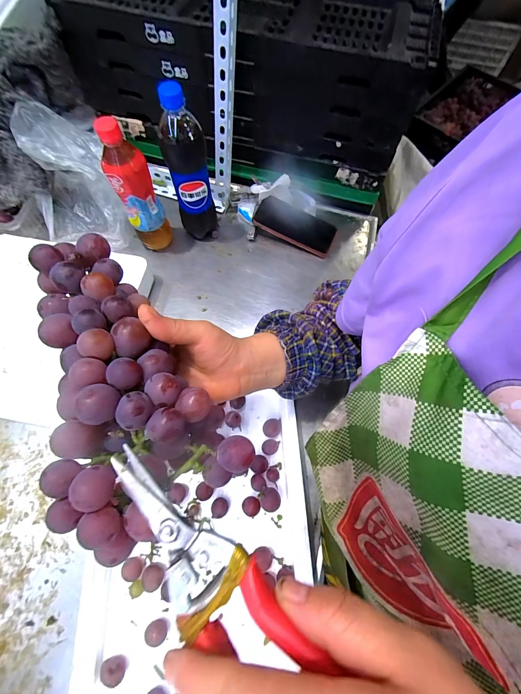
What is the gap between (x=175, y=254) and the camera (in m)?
0.57

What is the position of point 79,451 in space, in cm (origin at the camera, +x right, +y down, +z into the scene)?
(-11.3, 6.5, 17.9)

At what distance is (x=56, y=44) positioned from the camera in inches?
18.27

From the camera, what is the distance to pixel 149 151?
62.0 centimetres

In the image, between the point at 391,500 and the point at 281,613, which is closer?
the point at 281,613

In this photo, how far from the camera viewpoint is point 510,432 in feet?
0.46

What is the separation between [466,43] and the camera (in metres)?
1.74

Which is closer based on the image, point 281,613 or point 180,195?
point 281,613

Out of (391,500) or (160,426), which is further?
(391,500)

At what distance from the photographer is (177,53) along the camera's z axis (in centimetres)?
44.8

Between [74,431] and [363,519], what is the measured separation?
0.23 m

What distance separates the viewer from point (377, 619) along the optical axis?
0.384ft

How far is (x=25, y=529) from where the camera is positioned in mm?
394

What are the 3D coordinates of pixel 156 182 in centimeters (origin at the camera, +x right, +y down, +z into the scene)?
(-22.3, -35.3, 61.7)

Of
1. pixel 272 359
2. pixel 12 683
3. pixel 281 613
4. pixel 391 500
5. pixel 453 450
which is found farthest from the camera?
pixel 12 683

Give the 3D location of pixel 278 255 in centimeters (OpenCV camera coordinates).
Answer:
(3.6, -18.5, 58.1)

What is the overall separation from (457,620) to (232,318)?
44.4cm

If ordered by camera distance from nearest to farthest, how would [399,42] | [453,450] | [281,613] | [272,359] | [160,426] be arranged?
[281,613] → [453,450] → [160,426] → [272,359] → [399,42]

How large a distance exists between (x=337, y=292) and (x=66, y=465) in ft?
1.07

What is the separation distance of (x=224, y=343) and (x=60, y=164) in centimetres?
43.5

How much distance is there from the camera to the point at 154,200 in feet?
1.59

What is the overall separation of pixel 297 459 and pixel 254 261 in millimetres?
372

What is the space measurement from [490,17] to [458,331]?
108.13 inches
